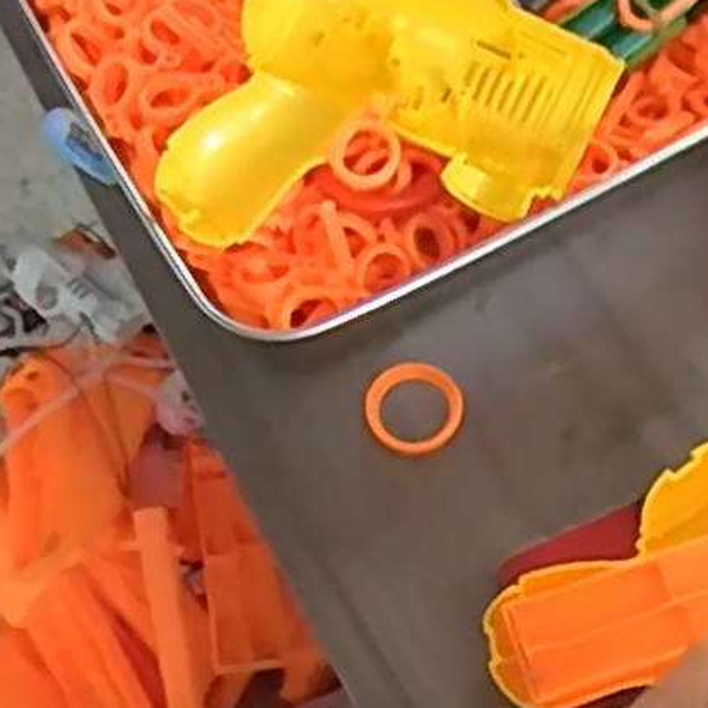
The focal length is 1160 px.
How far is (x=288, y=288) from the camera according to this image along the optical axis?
1.350ft

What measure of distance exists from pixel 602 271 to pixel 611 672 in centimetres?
16.2

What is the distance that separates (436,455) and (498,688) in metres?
0.088

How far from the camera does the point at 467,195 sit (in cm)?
41.0

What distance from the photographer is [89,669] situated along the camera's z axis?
53.2 cm

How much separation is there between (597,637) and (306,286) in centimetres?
15.5

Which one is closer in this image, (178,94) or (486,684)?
(486,684)

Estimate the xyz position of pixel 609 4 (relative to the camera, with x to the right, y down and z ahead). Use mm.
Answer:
(100, -136, 456)

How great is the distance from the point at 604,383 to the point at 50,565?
23.7 cm

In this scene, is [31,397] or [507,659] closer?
[507,659]

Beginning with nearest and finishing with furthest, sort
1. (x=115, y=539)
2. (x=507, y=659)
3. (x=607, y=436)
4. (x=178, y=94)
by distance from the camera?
1. (x=507, y=659)
2. (x=607, y=436)
3. (x=178, y=94)
4. (x=115, y=539)

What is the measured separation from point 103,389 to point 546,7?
10.04 inches

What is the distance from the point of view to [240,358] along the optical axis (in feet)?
1.430

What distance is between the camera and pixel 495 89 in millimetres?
437

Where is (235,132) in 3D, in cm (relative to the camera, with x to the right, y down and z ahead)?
(-4.2, -7.8, 42.1)

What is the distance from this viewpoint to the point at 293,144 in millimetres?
426

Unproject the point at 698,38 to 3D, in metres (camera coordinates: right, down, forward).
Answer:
(0.137, -0.126, 0.464)

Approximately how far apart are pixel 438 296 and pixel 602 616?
0.144 metres

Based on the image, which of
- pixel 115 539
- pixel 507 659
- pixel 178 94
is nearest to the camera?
pixel 507 659

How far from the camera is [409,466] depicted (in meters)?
0.411

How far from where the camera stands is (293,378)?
0.433m

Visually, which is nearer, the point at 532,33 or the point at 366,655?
the point at 366,655

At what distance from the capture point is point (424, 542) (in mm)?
392
